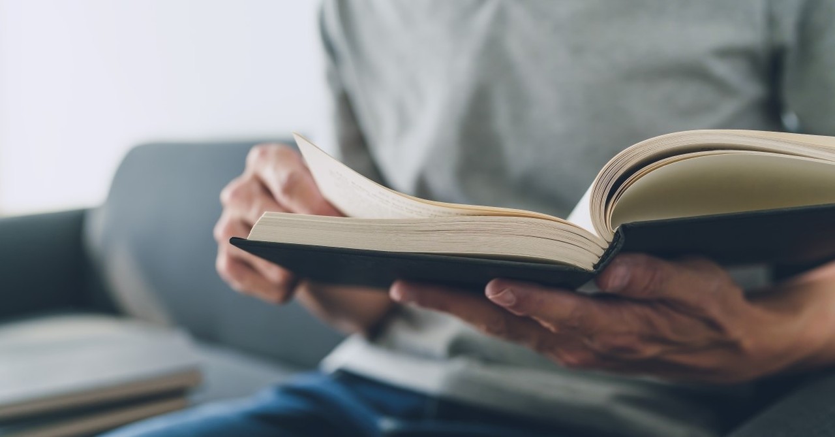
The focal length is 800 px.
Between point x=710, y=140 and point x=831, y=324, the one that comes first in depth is point x=710, y=140.
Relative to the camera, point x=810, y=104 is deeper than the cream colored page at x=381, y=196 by 167 mm.
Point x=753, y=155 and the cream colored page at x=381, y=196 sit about 154 mm from each other.
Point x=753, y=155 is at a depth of 326 mm.
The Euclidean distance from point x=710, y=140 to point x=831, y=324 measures 203 mm.
